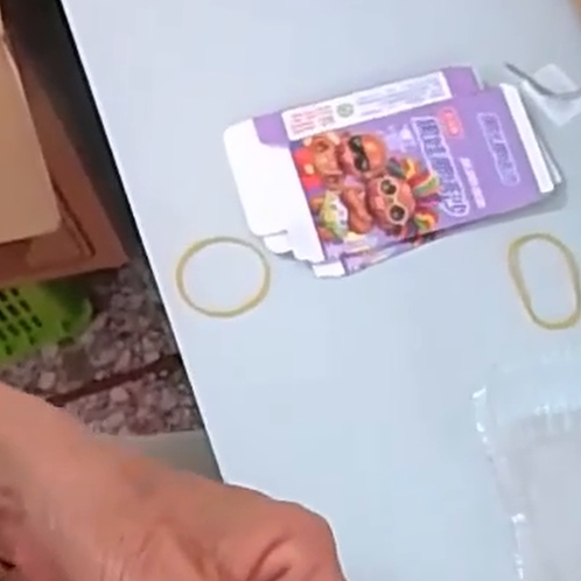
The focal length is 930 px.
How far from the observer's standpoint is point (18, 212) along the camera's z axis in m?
0.61

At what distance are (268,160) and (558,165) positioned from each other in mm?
147

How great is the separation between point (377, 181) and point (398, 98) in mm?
48

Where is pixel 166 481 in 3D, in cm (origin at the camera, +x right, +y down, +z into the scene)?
(-3.6, 5.6, 27.1)

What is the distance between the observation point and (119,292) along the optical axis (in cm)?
118.9

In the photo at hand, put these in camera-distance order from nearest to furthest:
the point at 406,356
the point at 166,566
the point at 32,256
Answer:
the point at 166,566 < the point at 406,356 < the point at 32,256

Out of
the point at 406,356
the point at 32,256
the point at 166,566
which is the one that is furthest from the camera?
the point at 32,256

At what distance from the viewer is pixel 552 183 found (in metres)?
0.46

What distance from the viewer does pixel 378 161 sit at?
1.553 ft

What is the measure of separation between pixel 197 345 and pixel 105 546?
0.19m

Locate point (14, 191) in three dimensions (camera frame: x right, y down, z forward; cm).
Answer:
(-16.8, -5.9, 60.5)

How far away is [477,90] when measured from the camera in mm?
485

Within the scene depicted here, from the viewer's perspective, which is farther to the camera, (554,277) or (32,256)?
(32,256)

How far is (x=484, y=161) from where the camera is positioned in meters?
0.47

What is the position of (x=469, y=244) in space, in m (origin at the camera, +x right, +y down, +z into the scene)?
(0.088, -0.023, 0.458)

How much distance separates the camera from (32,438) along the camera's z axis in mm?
280

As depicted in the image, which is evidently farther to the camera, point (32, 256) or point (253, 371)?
point (32, 256)

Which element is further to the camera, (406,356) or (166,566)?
(406,356)

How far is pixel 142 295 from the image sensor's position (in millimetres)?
1186

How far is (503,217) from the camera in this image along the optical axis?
461 mm

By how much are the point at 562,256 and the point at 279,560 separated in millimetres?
255

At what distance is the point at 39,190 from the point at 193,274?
19.2cm

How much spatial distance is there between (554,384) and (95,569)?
24.8 cm
